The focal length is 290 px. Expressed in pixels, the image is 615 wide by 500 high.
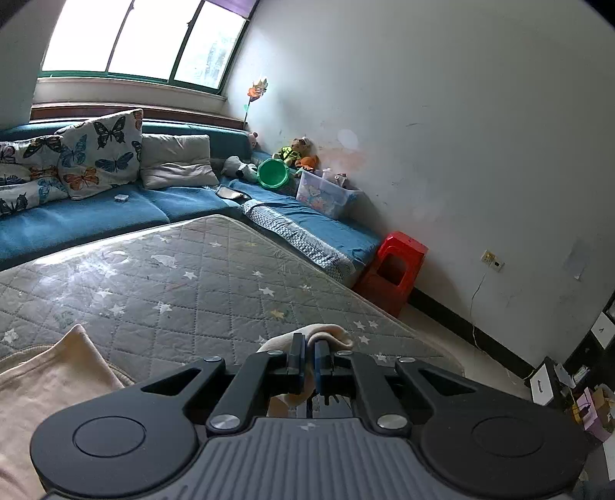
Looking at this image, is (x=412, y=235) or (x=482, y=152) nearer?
(x=482, y=152)

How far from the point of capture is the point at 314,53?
1.988 metres

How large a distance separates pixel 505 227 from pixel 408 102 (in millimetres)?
1146

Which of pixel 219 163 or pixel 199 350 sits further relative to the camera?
pixel 219 163

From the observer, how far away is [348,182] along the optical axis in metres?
2.105

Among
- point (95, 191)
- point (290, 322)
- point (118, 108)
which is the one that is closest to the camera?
point (290, 322)

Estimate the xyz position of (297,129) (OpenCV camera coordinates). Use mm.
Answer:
(-99, -1252, 2302)

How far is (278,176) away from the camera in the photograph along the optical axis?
216.3 centimetres

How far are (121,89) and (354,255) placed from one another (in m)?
2.332

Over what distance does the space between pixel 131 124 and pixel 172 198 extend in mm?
594

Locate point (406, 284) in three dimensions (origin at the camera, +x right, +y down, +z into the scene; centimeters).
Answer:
(63.7, 8.1, 179.5)

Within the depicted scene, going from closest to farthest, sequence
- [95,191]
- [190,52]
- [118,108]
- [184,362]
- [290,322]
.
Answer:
[184,362], [290,322], [95,191], [118,108], [190,52]

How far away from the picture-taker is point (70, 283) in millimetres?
330

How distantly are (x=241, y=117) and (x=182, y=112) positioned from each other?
2.351 feet

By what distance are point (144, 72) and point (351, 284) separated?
2587 millimetres

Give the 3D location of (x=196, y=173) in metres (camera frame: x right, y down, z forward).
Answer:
(-0.755, -0.668, 1.753)

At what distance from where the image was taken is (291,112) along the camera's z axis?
2.280 meters

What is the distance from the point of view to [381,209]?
6.929 ft

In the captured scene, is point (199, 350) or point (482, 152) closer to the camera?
point (199, 350)

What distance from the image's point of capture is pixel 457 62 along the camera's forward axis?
1467 mm

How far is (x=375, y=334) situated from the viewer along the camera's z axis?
0.518 meters

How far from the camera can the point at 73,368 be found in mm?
233

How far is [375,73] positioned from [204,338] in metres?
2.290
